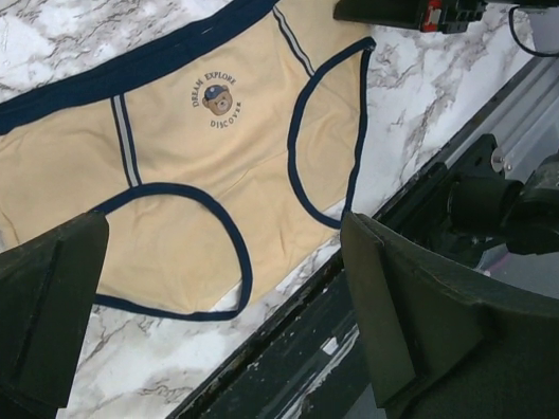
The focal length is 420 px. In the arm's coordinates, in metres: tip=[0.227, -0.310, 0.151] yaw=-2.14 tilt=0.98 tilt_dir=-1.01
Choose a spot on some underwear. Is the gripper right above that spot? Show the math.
Underwear: pixel (213, 139)
Spot straight below the gripper: (116, 194)
Offset right in the picture ~ 0.070 m
Offset up in the picture ~ 0.037 m
Picture right, in the arm's axes = (cos(yaw), sin(yaw)) = (cos(-2.14), sin(-2.14)) = (-0.539, -0.842)
Picture up, in the arm's axes = (-sin(yaw), cos(yaw)) = (0.842, -0.539)
Move = offset right * picture right + offset up * picture up = 0.070 * (-0.539, -0.842) + 0.037 * (0.842, -0.539) = (-0.007, -0.079) m
New position = tip + move = (0.227, -0.310) + (-0.007, -0.079) = (0.220, -0.389) m
Distance to move = sqrt((-0.007)**2 + (-0.079)**2) = 0.079 m
Lined up (within 0.02 m)? 0.079 >= 0.02, so no
